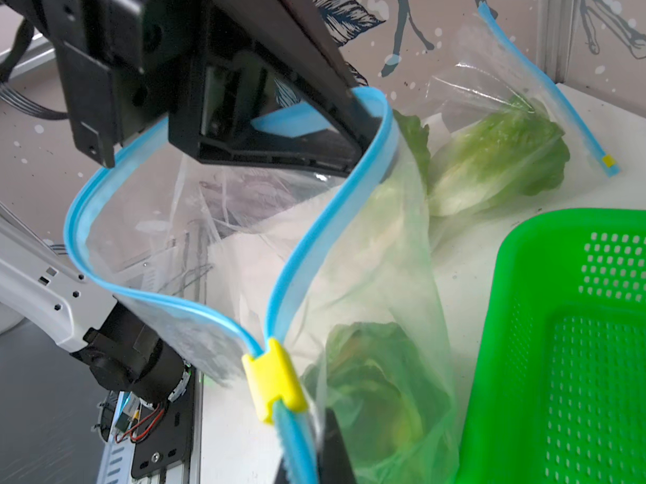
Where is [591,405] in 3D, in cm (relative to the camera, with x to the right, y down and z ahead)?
(23.2, 13.1, 32.3)

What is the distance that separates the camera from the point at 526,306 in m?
0.338

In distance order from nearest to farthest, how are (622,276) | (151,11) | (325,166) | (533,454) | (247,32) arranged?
(151,11) → (247,32) → (325,166) → (533,454) → (622,276)

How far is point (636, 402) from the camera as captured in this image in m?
0.314

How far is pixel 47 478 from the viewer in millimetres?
446

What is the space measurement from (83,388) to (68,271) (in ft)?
0.846

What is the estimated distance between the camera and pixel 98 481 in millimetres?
424

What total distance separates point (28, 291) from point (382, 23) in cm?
59.6

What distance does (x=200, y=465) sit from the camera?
1.321ft

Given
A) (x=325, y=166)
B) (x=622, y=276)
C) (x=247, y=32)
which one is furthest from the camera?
(x=622, y=276)

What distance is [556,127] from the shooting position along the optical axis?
40.9 centimetres

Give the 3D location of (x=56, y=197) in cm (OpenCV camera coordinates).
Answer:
(-47.8, -7.5, 61.6)

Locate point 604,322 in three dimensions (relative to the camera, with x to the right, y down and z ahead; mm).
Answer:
(274, 73, 361)

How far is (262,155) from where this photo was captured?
5.72 inches

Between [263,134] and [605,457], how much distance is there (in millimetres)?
354

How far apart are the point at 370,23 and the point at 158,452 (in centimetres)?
64.6

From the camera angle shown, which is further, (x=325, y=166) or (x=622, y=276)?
(x=622, y=276)

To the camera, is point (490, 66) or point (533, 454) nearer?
point (533, 454)

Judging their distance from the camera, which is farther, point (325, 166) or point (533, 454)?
point (533, 454)

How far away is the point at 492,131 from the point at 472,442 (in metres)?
0.328

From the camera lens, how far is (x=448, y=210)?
48.3 centimetres

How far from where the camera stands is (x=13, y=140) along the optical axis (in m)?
0.546

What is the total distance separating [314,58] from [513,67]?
0.425m
